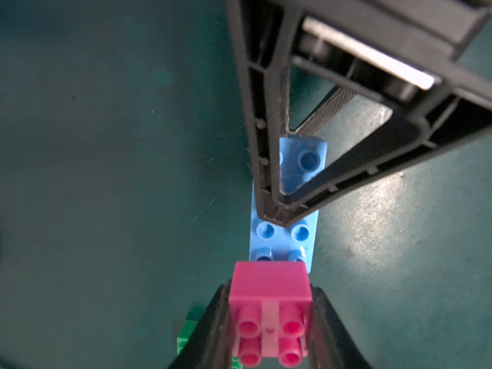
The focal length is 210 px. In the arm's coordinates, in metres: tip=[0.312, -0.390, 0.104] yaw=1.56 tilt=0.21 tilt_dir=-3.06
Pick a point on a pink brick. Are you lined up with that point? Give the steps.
Pink brick: pixel (270, 311)
Going straight down, the gripper lands at: (273, 300)
Gap right in the image ≈ -0.001 m
Gap up in the image ≈ 0.007 m, after correcting for the viewing angle (in raw pixels, the point is below the landing spot)
Image right, in the arm's axes = (cos(yaw), sin(yaw)) = (cos(1.56), sin(1.56)) = (0.011, 1.000)
Image up, in the arm's axes = (-sin(yaw), cos(yaw)) = (-1.000, 0.011)
Move = gap right * image right + gap up * image up = -0.001 * (0.011, 1.000) + 0.007 * (-1.000, 0.011) = (-0.007, -0.001) m
Target = tip + move = (0.312, -0.390) + (-0.007, -0.001) = (0.305, -0.391) m
Distance to move = sqrt((-0.007)^2 + (-0.001)^2) = 0.007 m
Lined up (within 0.02 m)? 0.007 < 0.02, so yes
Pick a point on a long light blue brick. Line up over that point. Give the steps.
Long light blue brick: pixel (282, 238)
Going straight down, the gripper lands at: (273, 300)
Gap right in the image ≈ 0.005 m
Gap up in the image ≈ 0.018 m
Image right, in the arm's axes = (cos(yaw), sin(yaw)) = (cos(1.56), sin(1.56)) = (0.011, 1.000)
Image up, in the arm's axes = (-sin(yaw), cos(yaw)) = (-1.000, 0.011)
Move = gap right * image right + gap up * image up = 0.005 * (0.011, 1.000) + 0.018 * (-1.000, 0.011) = (-0.018, 0.005) m
Target = tip + move = (0.312, -0.390) + (-0.018, 0.005) = (0.294, -0.385) m
Distance to move = sqrt((-0.018)^2 + 0.005^2) = 0.019 m
Lined up already (within 0.02 m)? 0.019 < 0.02, so yes
